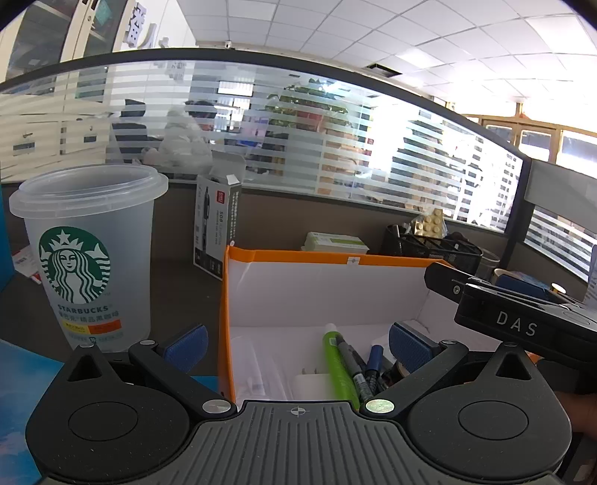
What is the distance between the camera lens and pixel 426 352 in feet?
0.303

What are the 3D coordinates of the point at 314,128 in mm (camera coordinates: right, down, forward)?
(23, -203, 405)

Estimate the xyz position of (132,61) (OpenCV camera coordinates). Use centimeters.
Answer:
(-26.4, -31.0, 29.6)

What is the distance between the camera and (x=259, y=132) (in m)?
0.393

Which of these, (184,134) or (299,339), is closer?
(299,339)

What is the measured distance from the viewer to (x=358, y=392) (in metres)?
0.231

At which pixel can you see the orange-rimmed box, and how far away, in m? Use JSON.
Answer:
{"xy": [328, 257], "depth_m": 0.302}

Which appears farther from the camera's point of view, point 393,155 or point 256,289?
point 393,155

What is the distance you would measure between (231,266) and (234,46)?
198.39 inches

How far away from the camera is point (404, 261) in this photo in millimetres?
329

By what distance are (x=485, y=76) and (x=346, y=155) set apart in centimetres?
414.8

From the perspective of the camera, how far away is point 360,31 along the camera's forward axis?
8.642 feet

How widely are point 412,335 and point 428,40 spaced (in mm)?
3776

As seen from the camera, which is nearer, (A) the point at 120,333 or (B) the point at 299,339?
(A) the point at 120,333

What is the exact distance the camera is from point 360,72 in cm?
426.8

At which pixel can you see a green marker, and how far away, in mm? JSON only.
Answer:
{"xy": [337, 362], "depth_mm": 269}

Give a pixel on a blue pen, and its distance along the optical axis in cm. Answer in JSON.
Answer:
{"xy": [373, 360], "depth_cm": 26.4}

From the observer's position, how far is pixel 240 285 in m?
0.291

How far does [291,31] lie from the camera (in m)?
2.963

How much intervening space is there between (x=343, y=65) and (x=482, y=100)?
261.3cm
